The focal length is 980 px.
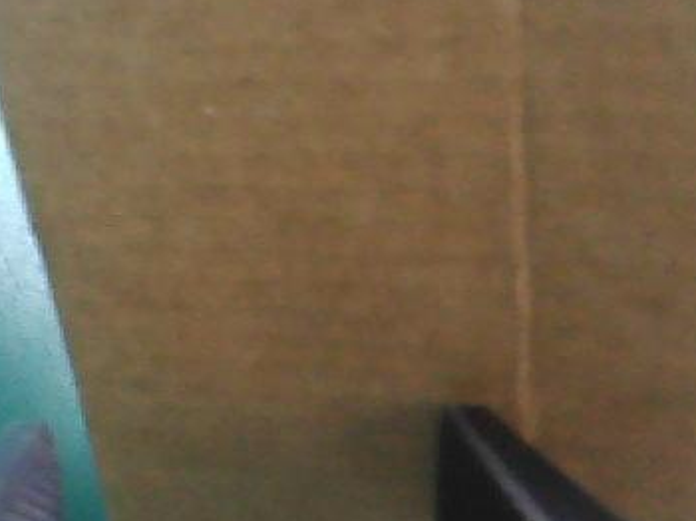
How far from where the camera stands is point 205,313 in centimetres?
12.2

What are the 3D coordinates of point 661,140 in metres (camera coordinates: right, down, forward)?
(0.032, -0.013, 0.107)

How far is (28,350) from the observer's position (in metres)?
0.376

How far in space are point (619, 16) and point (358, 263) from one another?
0.127ft

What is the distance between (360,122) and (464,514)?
0.045m

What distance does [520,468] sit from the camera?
0.102 meters

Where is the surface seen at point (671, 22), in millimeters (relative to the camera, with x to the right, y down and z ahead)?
(32, -24, 102)

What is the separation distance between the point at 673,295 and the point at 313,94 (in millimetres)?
45

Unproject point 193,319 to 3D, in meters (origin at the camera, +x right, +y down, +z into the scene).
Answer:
(-0.019, 0.007, 0.123)

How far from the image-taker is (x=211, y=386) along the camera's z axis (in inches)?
4.98

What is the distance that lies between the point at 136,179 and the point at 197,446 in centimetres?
3.8

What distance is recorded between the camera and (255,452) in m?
0.129

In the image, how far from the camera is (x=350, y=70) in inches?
4.23

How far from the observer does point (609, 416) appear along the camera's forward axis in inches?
4.71

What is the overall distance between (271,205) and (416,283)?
1.9 centimetres

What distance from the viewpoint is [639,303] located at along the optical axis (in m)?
0.114

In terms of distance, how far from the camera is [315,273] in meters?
0.118
